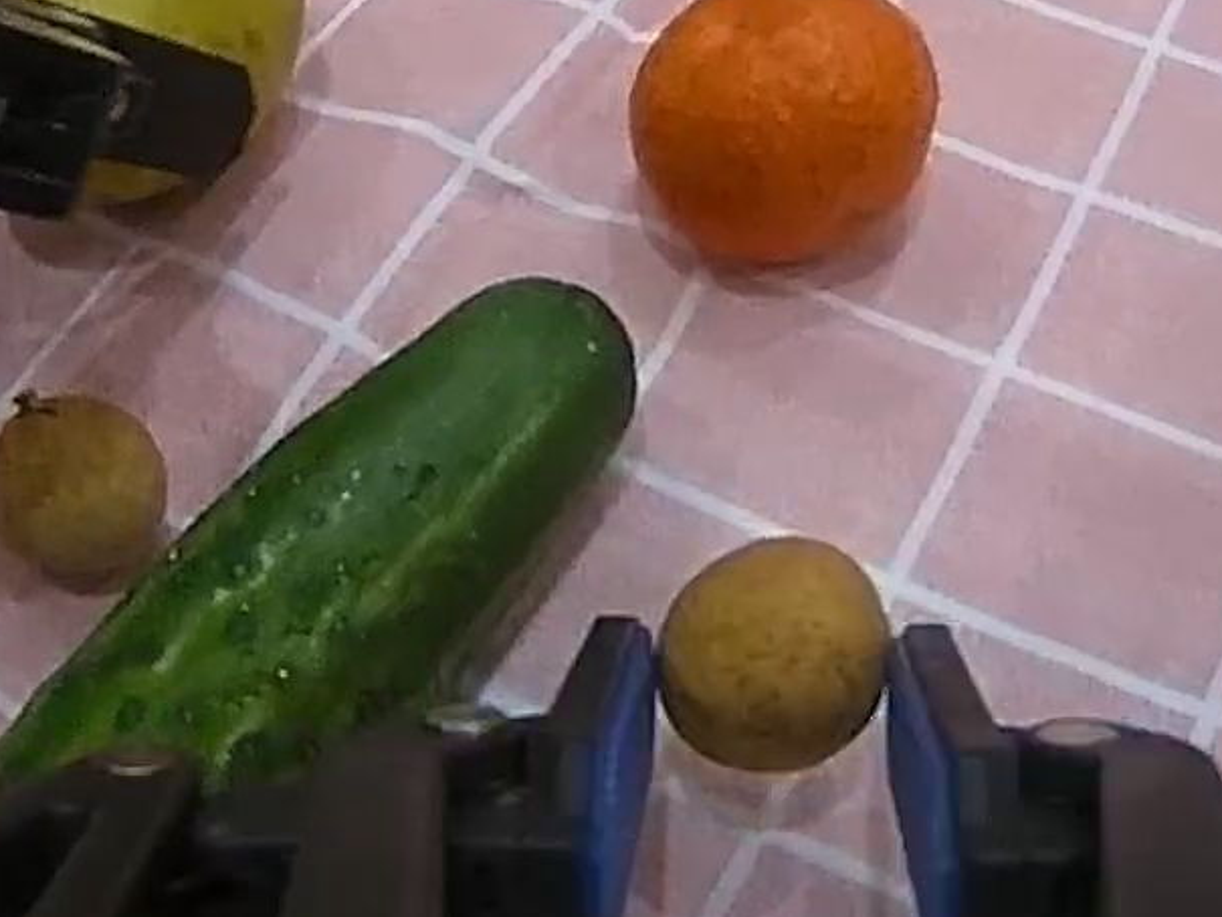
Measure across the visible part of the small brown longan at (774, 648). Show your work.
Physical size ≈ 2.3 cm
Edges: (774, 538), (774, 774)
Apparent size = 774 - 538 = 236 px
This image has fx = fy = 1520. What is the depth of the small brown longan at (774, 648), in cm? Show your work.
Depth = focal length * physical size / apparent size = 1520 * 2.3 / 236 = 14.8 cm
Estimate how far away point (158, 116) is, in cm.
19.9
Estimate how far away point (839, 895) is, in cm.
17.8
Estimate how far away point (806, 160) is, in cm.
21.0
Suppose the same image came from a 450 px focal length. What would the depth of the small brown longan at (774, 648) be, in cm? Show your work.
Depth = focal length * physical size / apparent size = 450 * 2.3 / 236 = 4.4 cm
